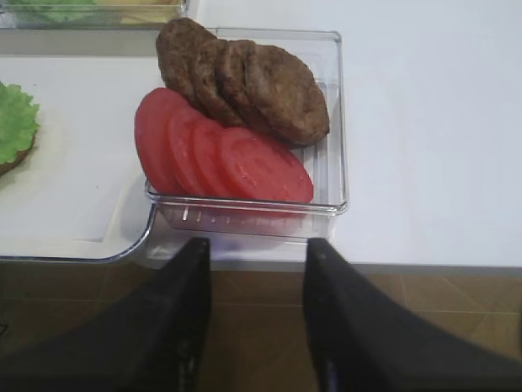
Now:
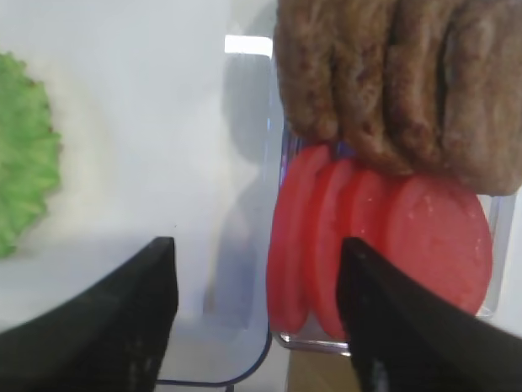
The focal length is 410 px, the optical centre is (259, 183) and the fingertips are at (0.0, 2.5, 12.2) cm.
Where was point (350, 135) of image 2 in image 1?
[199, 90]
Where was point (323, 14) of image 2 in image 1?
[180, 37]
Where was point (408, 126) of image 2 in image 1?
[225, 79]
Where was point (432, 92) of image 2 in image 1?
[239, 71]
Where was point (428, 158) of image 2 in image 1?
[242, 101]
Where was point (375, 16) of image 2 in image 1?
[208, 45]
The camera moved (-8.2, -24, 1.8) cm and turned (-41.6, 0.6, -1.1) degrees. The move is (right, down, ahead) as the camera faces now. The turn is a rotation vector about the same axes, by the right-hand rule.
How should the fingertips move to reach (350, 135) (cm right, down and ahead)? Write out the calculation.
Same point in image 1: (199, 90)
Lens distortion: small
Corrected for the turn = (199, 90) rotated by (41.6, -0.6, 1.1) degrees = (159, -393)
Disparity in y = -393 - 135 = -528 px
Pixels from centre = -393 - 183 = -576 px
Depth = (focal length · move down - pixels from centre · move ahead) / disparity = (410 · (-24) - (-576) · 1.8) / (-528) = (-9840 - (-1036.8)) / (-528) = -8803.2 / (-528) = 16.7 cm
Right of the camera = (x - centre x) · depth / focal length = (350 - 259) · 16.7 / 410 = 3.7 cm
Down from the camera = (y - centre y) · depth / focal length = (135 - 183) · 16.7 / 410 = -2.0 cm
Offset = (right, down, depth) - fingertips = (3.7, -2.0, 16.7) - (0.0, 2.5, 12.2) = (3.7, -4.5, 4.5) cm
Between the fingers? no
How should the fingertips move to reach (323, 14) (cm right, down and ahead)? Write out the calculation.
Same point in image 1: (180, 37)
Lens distortion: small
Corrected for the turn = (180, 37) rotated by (41.6, -0.6, 1.1) degrees = (107, -570)
Disparity in y = -570 - 14 = -584 px
Pixels from centre = -570 - 183 = -753 px
Depth = (focal length · move down - pixels from centre · move ahead) / disparity = (410 · (-24) - (-753) · 1.8) / (-584) = (-9840 - (-1355.4)) / (-584) = -8484.6 / (-584) = 14.5 cm
Right of the camera = (x - centre x) · depth / focal length = (323 - 259) · 14.5 / 410 = 2.3 cm
Down from the camera = (y - centre y) · depth / focal length = (14 - 183) · 14.5 / 410 = -6.0 cm
Offset = (right, down, depth) - fingertips = (2.3, -6.0, 14.5) - (0.0, 2.5, 12.2) = (2.3, -8.5, 2.3) cm
Between the fingers? no
